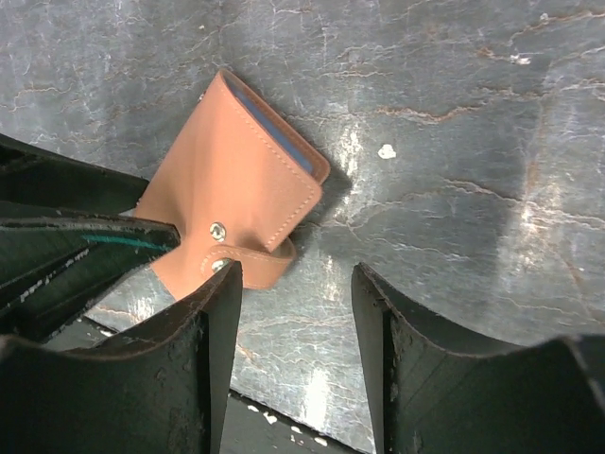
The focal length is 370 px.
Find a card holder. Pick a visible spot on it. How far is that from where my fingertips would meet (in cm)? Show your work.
Where the fingertips would meet: at (295, 272), depth ≈ 14.9 cm
Card holder: at (238, 179), depth ≈ 16.6 cm
Ahead = object depth - fingertip depth = 16.6 - 14.9 = 1.7 cm
Right of the fingertips ≈ -2.6 cm
Down from the fingertips ≈ -4.0 cm
Total distance = sqrt(ahead^2 + right^2 + down^2) = sqrt(1.7^2 + (-2.6)^2 + (-4.0)^2) = 5.1 cm
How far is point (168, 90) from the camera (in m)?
0.200
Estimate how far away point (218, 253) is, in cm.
17.3
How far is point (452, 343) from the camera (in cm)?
7.2
